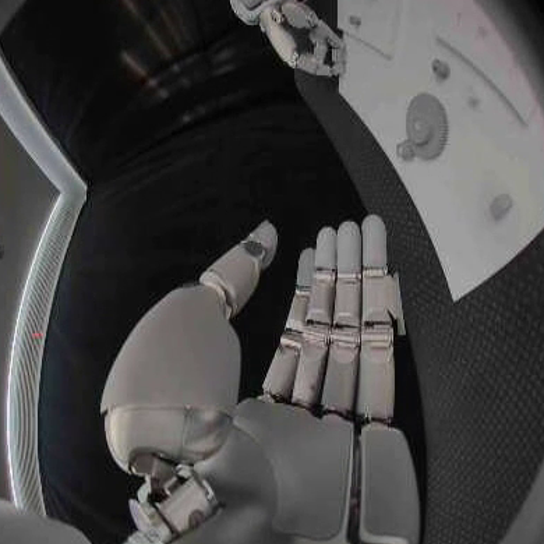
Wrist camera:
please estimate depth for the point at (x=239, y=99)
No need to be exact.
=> 114 cm.
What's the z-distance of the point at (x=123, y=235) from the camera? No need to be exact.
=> 84 cm.
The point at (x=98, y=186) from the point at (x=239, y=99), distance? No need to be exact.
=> 129 cm.
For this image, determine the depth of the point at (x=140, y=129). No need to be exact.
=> 104 cm.
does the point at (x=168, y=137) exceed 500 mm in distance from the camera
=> Yes.
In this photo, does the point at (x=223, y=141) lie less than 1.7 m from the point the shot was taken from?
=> Yes.
